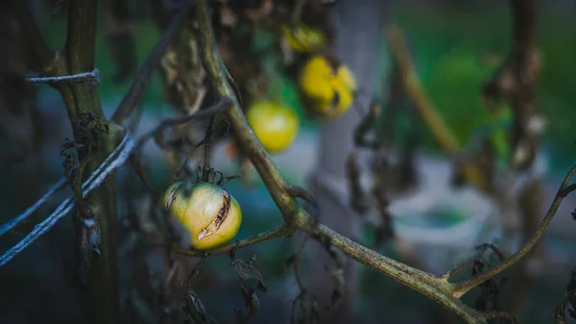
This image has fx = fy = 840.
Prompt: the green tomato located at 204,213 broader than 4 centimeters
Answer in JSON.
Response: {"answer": true}

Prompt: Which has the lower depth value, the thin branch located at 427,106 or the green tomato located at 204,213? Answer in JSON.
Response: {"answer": "green tomato"}

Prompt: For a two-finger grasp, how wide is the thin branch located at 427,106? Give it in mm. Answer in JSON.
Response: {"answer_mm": 17}

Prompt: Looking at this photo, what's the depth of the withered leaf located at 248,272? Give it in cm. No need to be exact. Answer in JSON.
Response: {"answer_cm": 54}

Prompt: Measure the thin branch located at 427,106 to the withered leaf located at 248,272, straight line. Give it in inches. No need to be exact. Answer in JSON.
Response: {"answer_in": 21}

